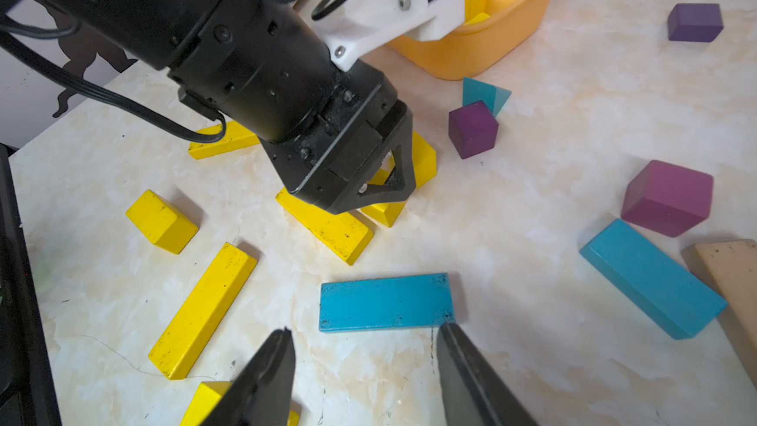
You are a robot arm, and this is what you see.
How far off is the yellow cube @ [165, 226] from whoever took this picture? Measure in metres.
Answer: In this image, the depth of the yellow cube @ [165, 226] is roughly 0.257 meters.
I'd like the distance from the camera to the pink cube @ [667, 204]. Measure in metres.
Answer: Looking through the camera, the pink cube @ [667, 204] is about 0.174 meters away.
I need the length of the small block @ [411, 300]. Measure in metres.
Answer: The longest measurement of the small block @ [411, 300] is around 0.089 meters.
